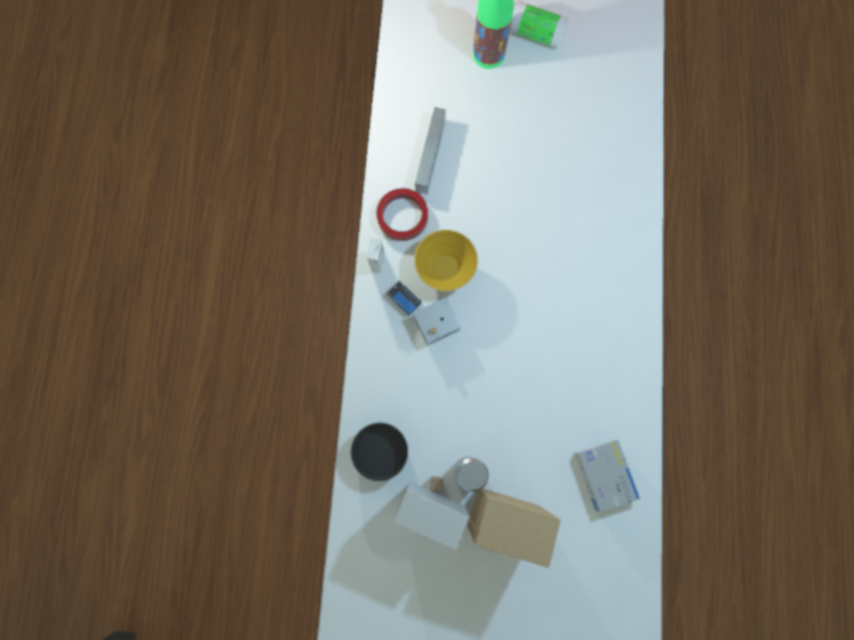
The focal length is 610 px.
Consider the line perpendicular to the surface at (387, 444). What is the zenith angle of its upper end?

0°.

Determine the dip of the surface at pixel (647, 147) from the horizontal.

0°.

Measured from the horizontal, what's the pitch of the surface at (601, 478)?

0°.

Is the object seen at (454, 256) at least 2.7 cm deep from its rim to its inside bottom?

Yes.

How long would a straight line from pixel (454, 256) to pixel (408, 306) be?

13.3 cm.

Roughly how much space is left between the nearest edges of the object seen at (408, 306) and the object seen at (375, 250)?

4.0 cm.

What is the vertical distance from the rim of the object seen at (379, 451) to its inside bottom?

4.0 cm.

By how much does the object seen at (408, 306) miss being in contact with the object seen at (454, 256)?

3.8 cm.

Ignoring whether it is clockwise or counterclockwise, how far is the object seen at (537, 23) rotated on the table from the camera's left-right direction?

22°.

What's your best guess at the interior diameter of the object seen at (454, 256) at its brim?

11.4 cm.

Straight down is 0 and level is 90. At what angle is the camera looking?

11°.

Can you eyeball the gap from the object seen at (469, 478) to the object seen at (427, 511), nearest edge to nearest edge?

3.2 cm.

